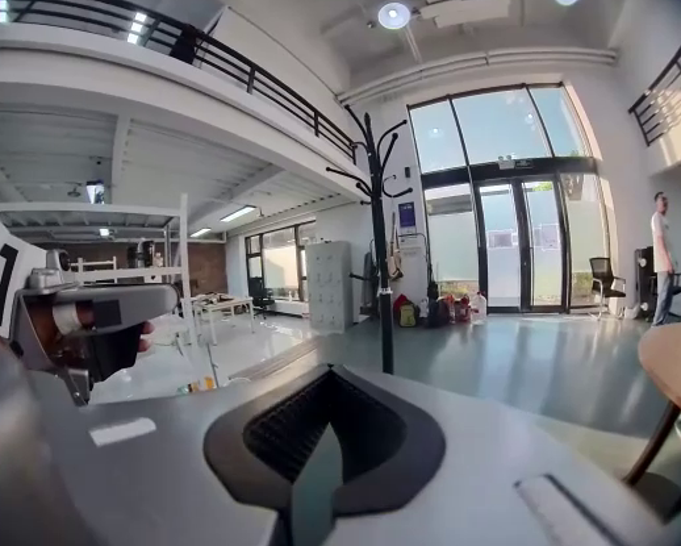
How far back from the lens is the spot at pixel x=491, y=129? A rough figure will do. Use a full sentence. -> The distance between the lens and the spot at pixel x=491, y=129 is 2.5 metres.
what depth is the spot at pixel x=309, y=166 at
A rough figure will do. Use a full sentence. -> The distance between the lens and the spot at pixel x=309, y=166 is 2.2 metres.
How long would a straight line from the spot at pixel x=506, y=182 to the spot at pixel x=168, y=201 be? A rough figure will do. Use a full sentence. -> The segment joining the spot at pixel x=506, y=182 and the spot at pixel x=168, y=201 has a length of 5.9 metres.
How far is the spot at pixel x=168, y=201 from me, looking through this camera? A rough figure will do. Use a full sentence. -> The camera is separated from the spot at pixel x=168, y=201 by 2.8 metres.
